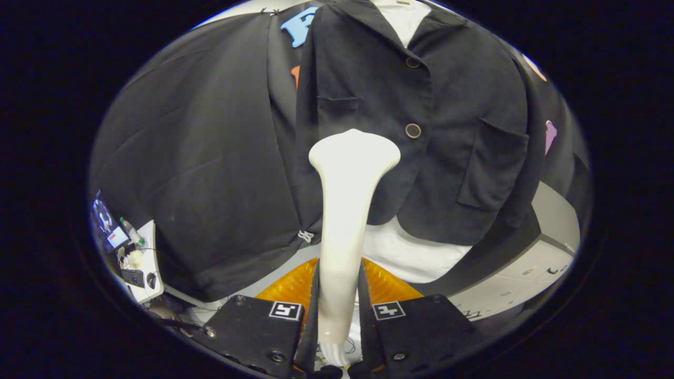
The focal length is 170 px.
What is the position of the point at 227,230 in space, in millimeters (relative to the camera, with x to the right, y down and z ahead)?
(-660, 253, 789)

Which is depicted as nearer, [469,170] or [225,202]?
[469,170]

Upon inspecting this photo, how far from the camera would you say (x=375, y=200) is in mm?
270

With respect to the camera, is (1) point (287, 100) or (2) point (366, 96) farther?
(1) point (287, 100)

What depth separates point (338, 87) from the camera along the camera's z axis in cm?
20.8

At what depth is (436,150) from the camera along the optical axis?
196 millimetres

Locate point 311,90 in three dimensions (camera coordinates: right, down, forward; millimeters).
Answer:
(-59, -226, 268)

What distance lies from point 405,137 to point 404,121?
0.025m

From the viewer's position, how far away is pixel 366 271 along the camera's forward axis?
4.45 inches

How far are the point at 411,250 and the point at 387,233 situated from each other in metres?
0.066

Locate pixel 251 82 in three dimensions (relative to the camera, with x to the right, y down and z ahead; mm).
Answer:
(-440, -613, 557)

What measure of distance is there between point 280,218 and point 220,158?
2.039 feet

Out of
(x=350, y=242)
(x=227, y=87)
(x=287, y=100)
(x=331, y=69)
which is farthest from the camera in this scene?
(x=287, y=100)

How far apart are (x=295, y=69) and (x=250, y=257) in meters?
1.350

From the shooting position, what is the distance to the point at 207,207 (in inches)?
25.52

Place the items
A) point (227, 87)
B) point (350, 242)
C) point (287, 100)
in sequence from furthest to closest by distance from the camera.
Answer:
point (287, 100), point (227, 87), point (350, 242)

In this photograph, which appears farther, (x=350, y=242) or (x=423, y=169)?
(x=423, y=169)

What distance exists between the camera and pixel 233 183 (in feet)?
2.443

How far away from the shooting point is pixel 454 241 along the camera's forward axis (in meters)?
0.236

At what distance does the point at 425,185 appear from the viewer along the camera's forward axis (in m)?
0.225

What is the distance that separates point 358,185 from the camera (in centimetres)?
13.8

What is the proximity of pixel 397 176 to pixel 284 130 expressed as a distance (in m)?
0.781

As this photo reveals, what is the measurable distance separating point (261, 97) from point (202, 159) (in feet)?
1.468
